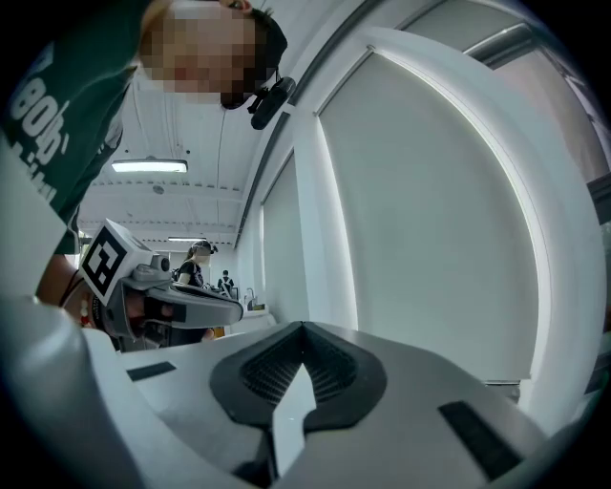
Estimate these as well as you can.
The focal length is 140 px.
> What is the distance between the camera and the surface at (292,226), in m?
1.326
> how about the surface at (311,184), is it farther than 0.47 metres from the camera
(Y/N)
Y
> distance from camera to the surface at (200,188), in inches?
80.7
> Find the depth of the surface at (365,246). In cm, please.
66.6
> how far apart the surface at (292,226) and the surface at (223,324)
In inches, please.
48.2
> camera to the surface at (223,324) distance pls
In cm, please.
13.7
